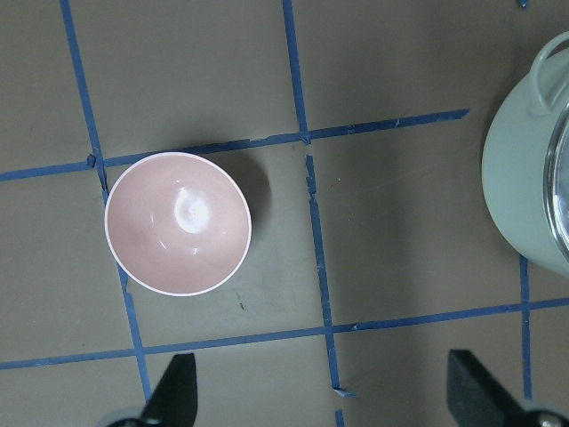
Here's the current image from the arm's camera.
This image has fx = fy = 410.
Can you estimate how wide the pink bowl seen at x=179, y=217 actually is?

I'd put it at 14.9 centimeters.

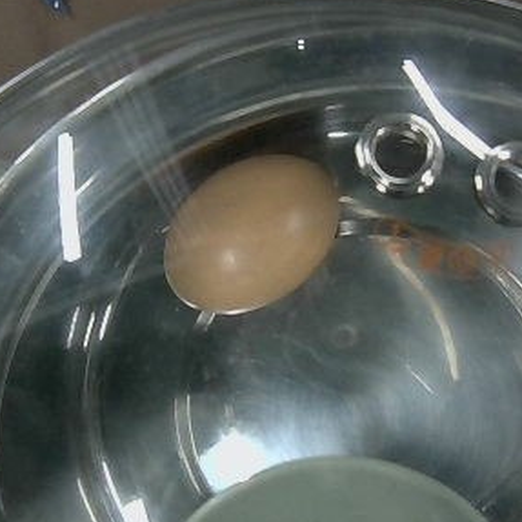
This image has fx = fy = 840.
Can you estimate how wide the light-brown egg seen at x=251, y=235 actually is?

I'd put it at 5.1 centimeters.

